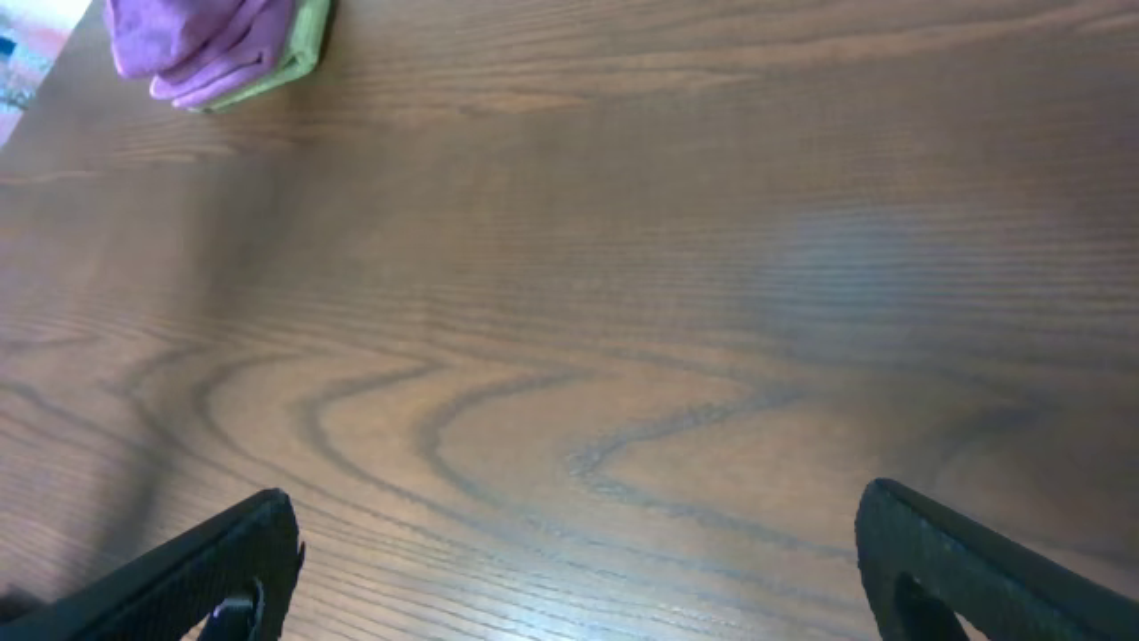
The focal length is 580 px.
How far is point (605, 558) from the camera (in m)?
0.26
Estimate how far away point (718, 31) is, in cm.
34.5
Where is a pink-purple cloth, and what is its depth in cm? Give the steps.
Location: (200, 43)
Endpoints: (114, 54), (280, 54)
Size in the image = 280 - 114 = 166 px
Real size: about 14.2 cm
Distance = focal length * real size / size in the image = 580 * 14.2 / 166 = 49.6 cm
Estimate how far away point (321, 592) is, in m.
0.31
